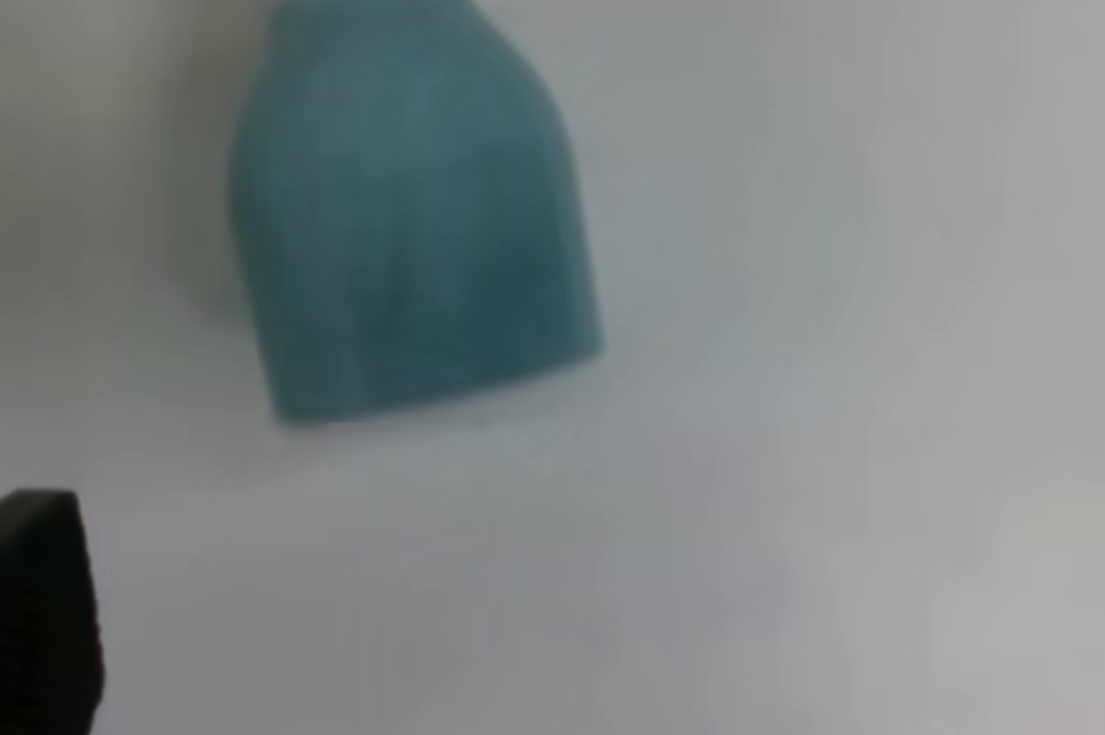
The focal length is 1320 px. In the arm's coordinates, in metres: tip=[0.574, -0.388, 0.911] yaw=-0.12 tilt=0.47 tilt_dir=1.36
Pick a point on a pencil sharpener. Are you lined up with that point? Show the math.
Pencil sharpener: at (408, 258)
Going straight down, the gripper lands at: (586, 447)
Error right in the picture ≈ -0.032 m
Error up in the picture ≈ 0.037 m
Picture right, in the arm's axes = (cos(yaw), sin(yaw)) = (cos(-0.12), sin(-0.12)) = (0.993, -0.120)
Picture up, in the arm's axes = (-sin(yaw), cos(yaw)) = (0.120, 0.993)
Move = error right × picture right + error up × picture up = -0.032 × (0.993, -0.120) + 0.037 × (0.120, 0.993) = (-0.027, 0.041) m
Target = tip + move = (0.574, -0.388) + (-0.027, 0.041) = (0.547, -0.347) m
Distance to move = √((-0.027)² + 0.041²) = 0.049 m
Lined up (within 0.02 m)? 0.049 ≥ 0.02, so no
